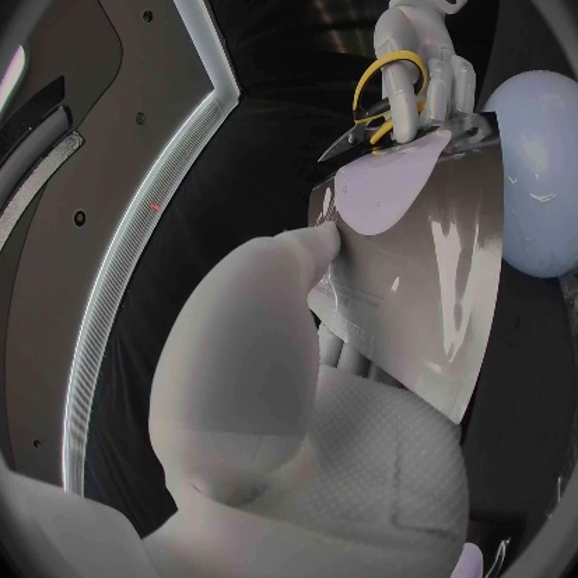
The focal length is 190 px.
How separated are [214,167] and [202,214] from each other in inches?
12.81

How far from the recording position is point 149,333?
891mm

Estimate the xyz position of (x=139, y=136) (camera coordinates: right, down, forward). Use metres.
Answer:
(-0.975, -0.762, 0.830)

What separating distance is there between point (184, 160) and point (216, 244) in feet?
2.531

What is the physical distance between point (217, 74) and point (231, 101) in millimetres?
232

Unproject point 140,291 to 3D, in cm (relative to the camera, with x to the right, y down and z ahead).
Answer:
(-95.6, 2.9, 100.5)

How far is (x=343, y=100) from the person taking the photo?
911mm

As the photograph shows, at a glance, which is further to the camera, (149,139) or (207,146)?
(207,146)

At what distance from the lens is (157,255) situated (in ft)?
3.434

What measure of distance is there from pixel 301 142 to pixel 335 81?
49.0 cm

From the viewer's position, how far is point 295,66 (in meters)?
0.948

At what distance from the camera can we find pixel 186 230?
1.023 m

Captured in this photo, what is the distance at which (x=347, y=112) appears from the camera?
0.891 meters

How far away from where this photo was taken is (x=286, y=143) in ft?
3.192

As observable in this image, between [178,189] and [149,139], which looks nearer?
[149,139]

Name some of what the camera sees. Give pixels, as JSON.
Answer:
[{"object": "balloon", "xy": [552, 174]}, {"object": "scissors", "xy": [384, 98]}, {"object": "packet", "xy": [419, 272]}]

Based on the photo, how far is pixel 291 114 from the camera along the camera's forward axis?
1042mm
